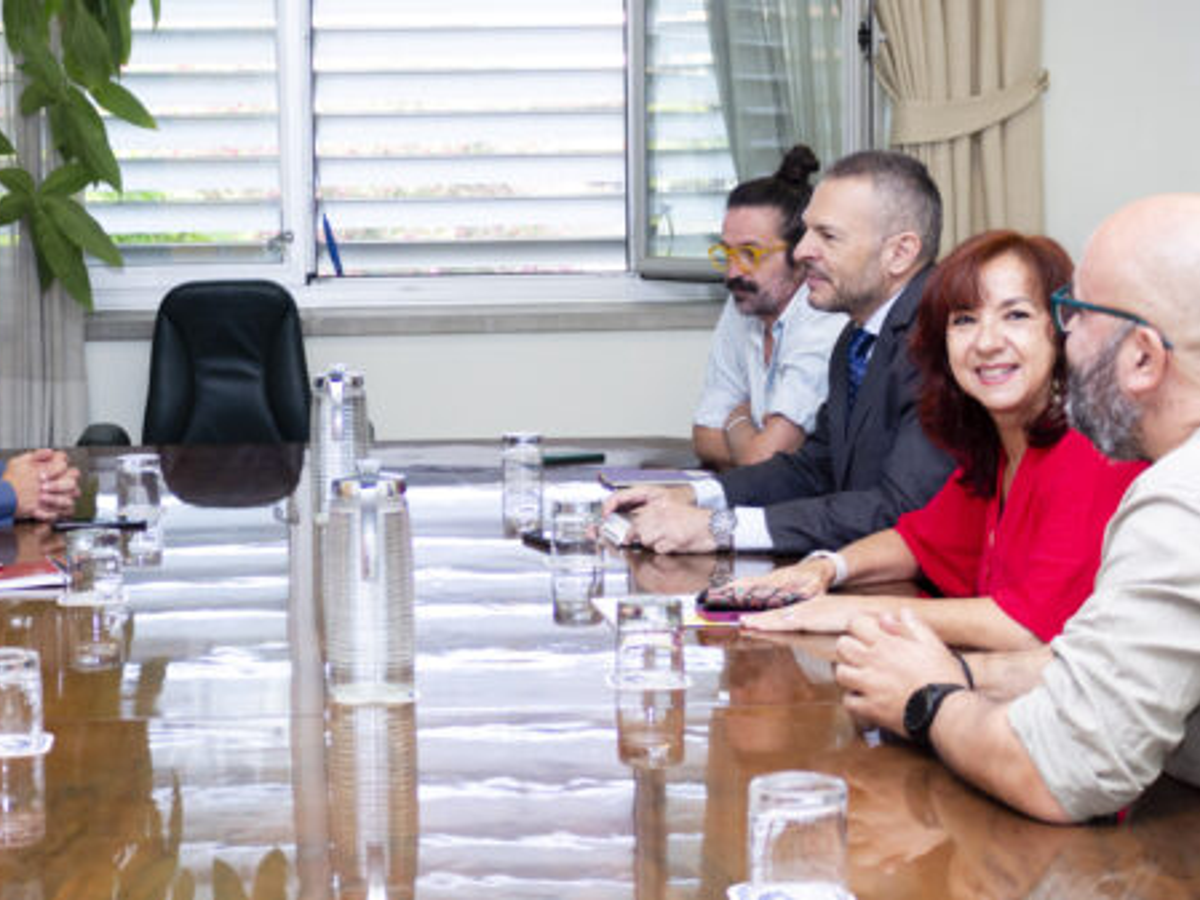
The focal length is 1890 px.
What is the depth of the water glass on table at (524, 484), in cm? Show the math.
Edge pixels: (521, 433), (523, 535)
Real size across the line of sight ≈ 18.0 cm
Size in pixels = sqrt((523 - 521)^2 + (535 - 433)^2) = 102 px
Depth = focal length * real size / size in pixels = 1890 * 18.0 / 102 = 333.5 cm
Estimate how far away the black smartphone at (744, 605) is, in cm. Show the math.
Edge pixels: (695, 600), (806, 599)
Real size across the line of sight ≈ 13.8 cm
Size in pixels = sqrt((806 - 695)^2 + (600 - 599)^2) = 111 px
Depth = focal length * real size / size in pixels = 1890 * 13.8 / 111 = 235.0 cm
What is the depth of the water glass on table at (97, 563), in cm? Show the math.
Edge pixels: (95, 530), (95, 606)
Real size across the line of sight ≈ 10.2 cm
Size in pixels = 606 - 530 = 76 px
Depth = focal length * real size / size in pixels = 1890 * 10.2 / 76 = 253.7 cm
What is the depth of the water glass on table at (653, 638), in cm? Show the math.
Edge pixels: (649, 595), (649, 691)
Real size across the line of sight ≈ 9.9 cm
Size in pixels = 691 - 595 = 96 px
Depth = focal length * real size / size in pixels = 1890 * 9.9 / 96 = 194.9 cm
